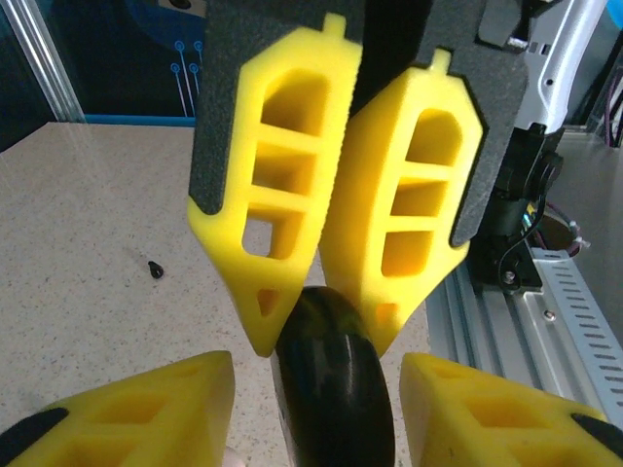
Along the camera's viewing axis, the surface at (550,30) is 31.1 cm out.
Depth-wise, of the surface at (444,432) and the surface at (357,148), the nearer is the surface at (444,432).
From the viewpoint of this photo, the surface at (538,213) is 38.8 cm away.
The picture puts the surface at (150,381) at a depth of 7.3 cm.
The estimated depth of the surface at (494,409) from the camera is 6.7 cm.
